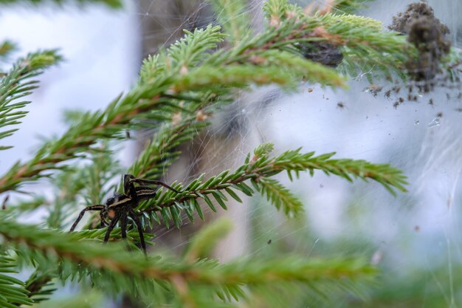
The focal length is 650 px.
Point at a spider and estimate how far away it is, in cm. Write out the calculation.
Location: (124, 207)
Endpoints: (69, 231), (160, 181)
Apparent size = √((160 - 69)² + (231 - 181)²) = 104 px
Actual size ≈ 4.2 cm
Depth = focal length · actual size / apparent size = 650 · 4.2 / 104 = 26.2 cm
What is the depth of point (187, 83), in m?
0.214
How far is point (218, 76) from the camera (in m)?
0.207
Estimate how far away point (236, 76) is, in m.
0.205
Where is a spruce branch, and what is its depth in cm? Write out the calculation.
Location: (264, 183)
Endpoints: (138, 207), (399, 170)
Apparent size = √((399 - 138)² + (207 - 170)²) = 264 px
Actual size ≈ 10.9 cm
Depth = focal length · actual size / apparent size = 650 · 10.9 / 264 = 26.8 cm
